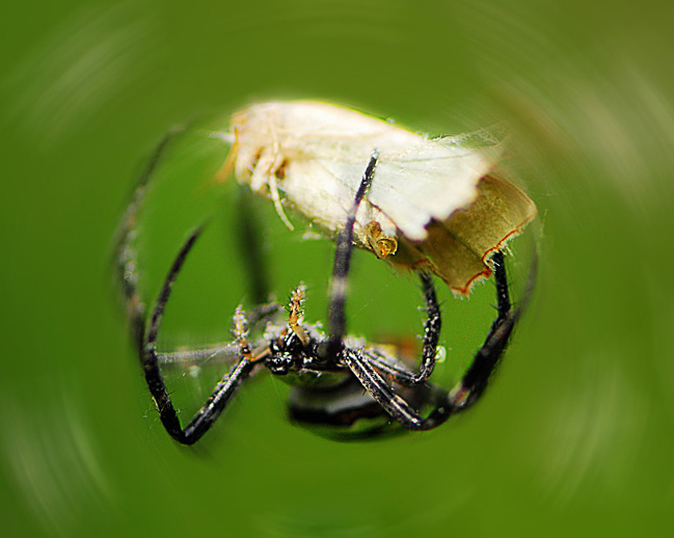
[request] Depth estimate for the spider at column 318, row 355, please. Answer in cm. Just the number.
[reply] 6.6
[request] Depth estimate for the prey wrapped in silk at column 405, row 188, please. Answer in cm. Just the number.
[reply] 5.8
[request] Depth estimate for the surface at column 1, row 404, please. Answer in cm. Just the number.
[reply] 7.7
[request] Depth estimate for the surface at column 511, row 1, please. Answer in cm. Just the number.
[reply] 6.7
[request] Depth estimate for the surface at column 123, row 446, please. Answer in cm. Just the number.
[reply] 7.3
[request] Depth estimate for the surface at column 198, row 77, please. Answer in cm. Just the number.
[reply] 6.5
